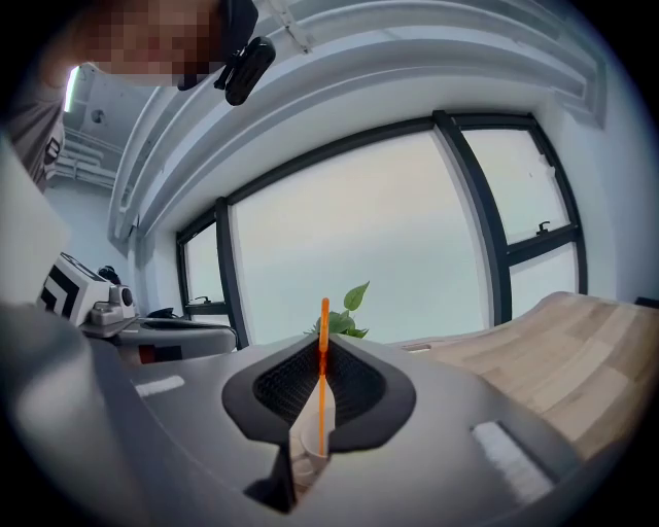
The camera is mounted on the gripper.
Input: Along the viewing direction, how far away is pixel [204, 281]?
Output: About 1.221 meters from the camera.
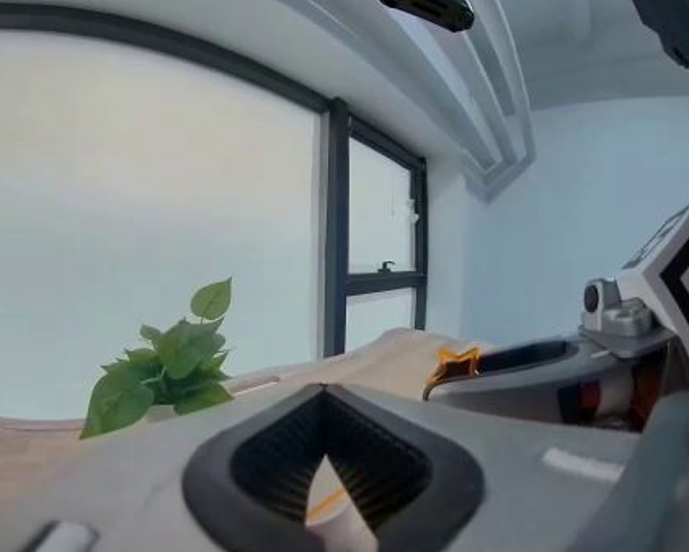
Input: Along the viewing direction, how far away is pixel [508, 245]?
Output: About 2.093 meters from the camera.
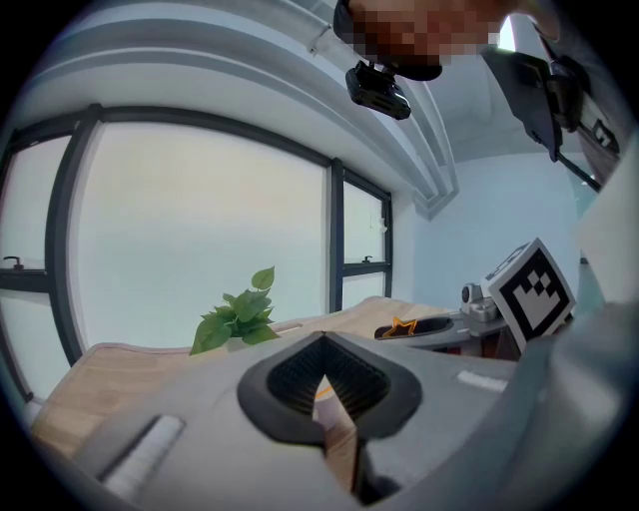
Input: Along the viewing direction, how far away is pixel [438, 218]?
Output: About 1.911 meters from the camera.
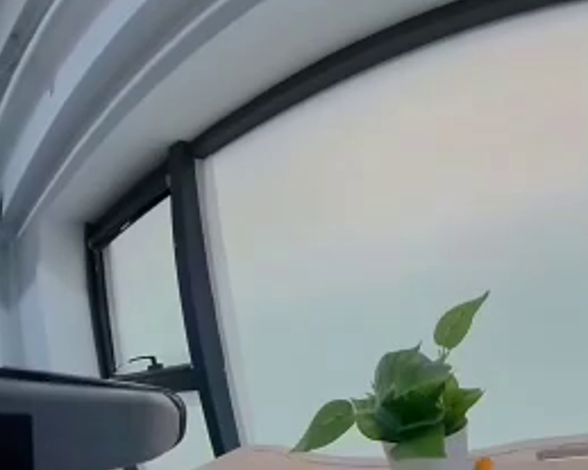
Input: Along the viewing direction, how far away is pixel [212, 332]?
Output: About 1.224 meters from the camera.
